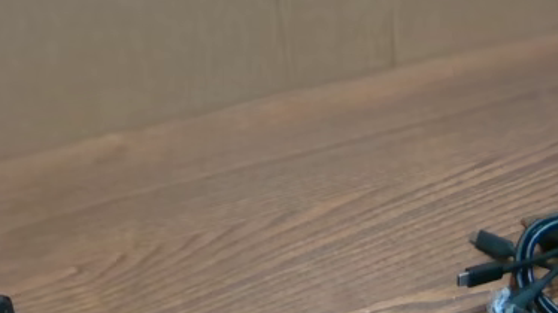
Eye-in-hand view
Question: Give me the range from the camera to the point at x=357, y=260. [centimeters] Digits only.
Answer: 34.9

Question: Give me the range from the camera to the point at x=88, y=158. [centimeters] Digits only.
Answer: 55.2

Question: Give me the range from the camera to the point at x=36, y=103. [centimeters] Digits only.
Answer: 57.0

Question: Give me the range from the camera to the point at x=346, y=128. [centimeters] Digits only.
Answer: 52.3

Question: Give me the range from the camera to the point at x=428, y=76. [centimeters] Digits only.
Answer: 60.9

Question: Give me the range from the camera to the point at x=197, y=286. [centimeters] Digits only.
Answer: 34.8

